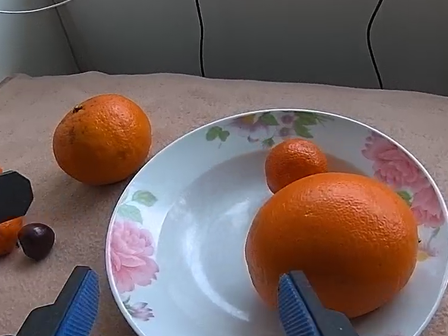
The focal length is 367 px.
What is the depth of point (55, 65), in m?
0.590
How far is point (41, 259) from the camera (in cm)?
23.1
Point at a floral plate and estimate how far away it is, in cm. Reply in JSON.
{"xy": [123, 236], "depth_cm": 19.3}
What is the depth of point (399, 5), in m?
0.329
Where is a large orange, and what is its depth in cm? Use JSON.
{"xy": [332, 240], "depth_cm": 12.4}
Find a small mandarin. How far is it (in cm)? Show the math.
Location: (295, 162)
Edge pixels: (264, 173), (320, 149)
Apparent size = √((320 − 264)² + (173 − 149)²) = 61 px
Real size ≈ 3.4 cm
Distance from the camera = focal length × real size ÷ apparent size = 367 × 3.4 ÷ 61 = 20.5 cm
